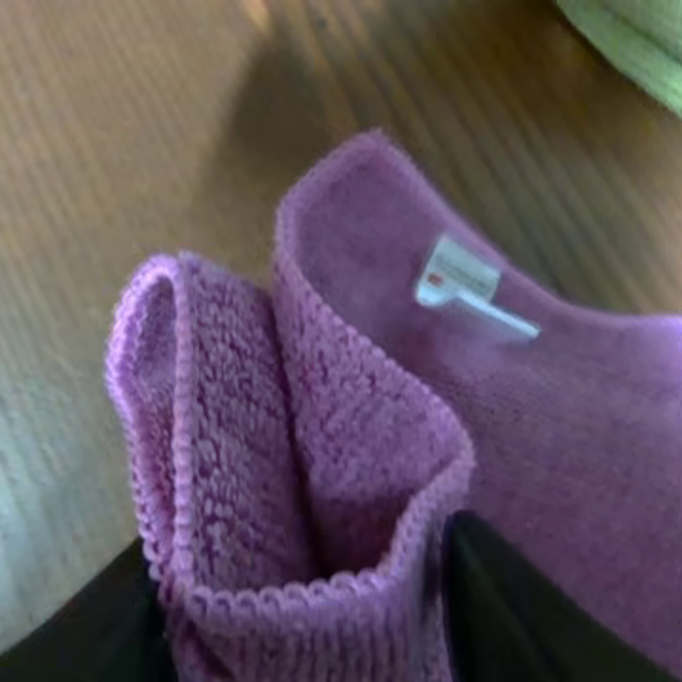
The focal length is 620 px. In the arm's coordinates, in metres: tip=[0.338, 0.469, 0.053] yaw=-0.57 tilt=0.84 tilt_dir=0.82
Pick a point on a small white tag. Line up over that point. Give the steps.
Small white tag: pixel (438, 285)
Going straight down, the gripper lands at: (307, 563)
Offset right in the picture ≈ 0.038 m
Offset up in the picture ≈ 0.067 m
Picture right, in the arm's axes = (cos(yaw), sin(yaw)) = (cos(-0.57), sin(-0.57)) = (0.842, -0.540)
Picture up, in the arm's axes = (-sin(yaw), cos(yaw)) = (0.540, 0.842)
Move = offset right × picture right + offset up × picture up = 0.038 × (0.842, -0.540) + 0.067 × (0.540, 0.842) = (0.068, 0.036) m
Goal = tip + move = (0.338, 0.469) + (0.068, 0.036) = (0.406, 0.505) m
Length of the move = √(0.068² + 0.036²) = 0.077 m
Lined up to begin with (within 0.02 m)? 0.077 ≥ 0.02, so no
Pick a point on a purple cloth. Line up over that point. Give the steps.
Purple cloth: pixel (341, 413)
Going straight down, the gripper lands at: (307, 563)
Offset right in the picture ≈ 0.005 m
Offset up in the picture ≈ 0.023 m
Picture right, in the arm's axes = (cos(yaw), sin(yaw)) = (cos(-0.57), sin(-0.57)) = (0.842, -0.540)
Picture up, in the arm's axes = (-sin(yaw), cos(yaw)) = (0.540, 0.842)
Move = offset right × picture right + offset up × picture up = 0.005 × (0.842, -0.540) + 0.023 × (0.540, 0.842) = (0.017, 0.017) m
Goal = tip + move = (0.338, 0.469) + (0.017, 0.017) = (0.355, 0.486) m
Length of the move = √(0.017² + 0.017²) = 0.024 m
Lined up to begin with (within 0.02 m)? 0.024 ≥ 0.02, so no
